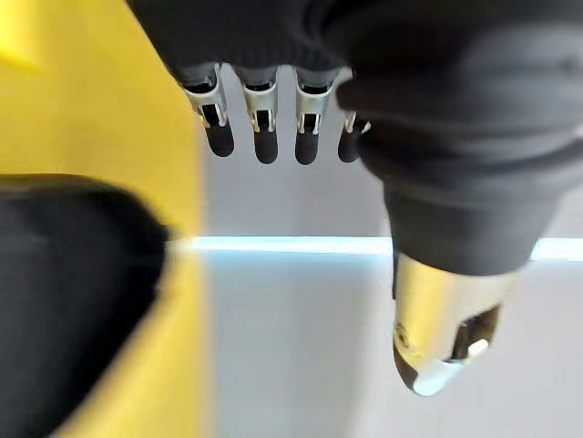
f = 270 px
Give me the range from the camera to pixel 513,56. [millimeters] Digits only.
41
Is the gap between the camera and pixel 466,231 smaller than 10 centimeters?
yes
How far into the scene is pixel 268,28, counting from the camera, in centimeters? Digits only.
6.3
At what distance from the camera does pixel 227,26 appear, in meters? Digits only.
0.066
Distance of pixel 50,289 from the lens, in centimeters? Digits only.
15.3
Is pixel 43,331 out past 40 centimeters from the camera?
no
